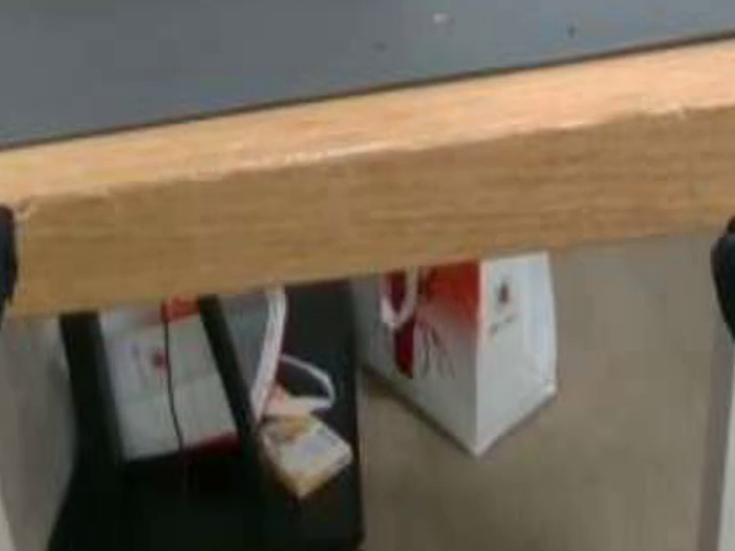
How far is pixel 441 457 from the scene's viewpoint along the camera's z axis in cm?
135.8

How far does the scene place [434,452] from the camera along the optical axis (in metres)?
1.37

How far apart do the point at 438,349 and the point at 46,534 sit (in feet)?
2.04

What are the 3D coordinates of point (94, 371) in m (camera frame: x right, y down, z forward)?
(-0.403, 0.105, 1.242)

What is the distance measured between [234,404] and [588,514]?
0.51 meters

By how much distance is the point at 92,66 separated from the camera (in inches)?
9.58

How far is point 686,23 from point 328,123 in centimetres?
9.1

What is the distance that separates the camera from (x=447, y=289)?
132.9cm

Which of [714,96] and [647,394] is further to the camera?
[647,394]

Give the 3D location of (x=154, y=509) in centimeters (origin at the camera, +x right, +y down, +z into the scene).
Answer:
(-30.9, 25.3, 123.8)

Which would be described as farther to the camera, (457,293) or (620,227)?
(457,293)

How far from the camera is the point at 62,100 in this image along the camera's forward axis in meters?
0.22

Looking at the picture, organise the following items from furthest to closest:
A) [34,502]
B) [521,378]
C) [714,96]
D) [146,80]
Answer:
[521,378] → [34,502] → [146,80] → [714,96]

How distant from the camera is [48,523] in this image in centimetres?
119.7

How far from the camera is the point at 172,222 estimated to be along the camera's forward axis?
183 mm

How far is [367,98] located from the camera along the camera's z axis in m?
0.20

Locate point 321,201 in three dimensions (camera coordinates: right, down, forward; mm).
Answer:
(-10, -12, 184)

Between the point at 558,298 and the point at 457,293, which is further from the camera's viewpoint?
the point at 558,298

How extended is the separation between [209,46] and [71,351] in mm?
1074

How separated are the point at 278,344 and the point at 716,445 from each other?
2.080ft

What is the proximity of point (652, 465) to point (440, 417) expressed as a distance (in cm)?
31.8

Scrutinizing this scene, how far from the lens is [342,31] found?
241mm

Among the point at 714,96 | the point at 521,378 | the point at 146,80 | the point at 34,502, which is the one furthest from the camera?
the point at 521,378
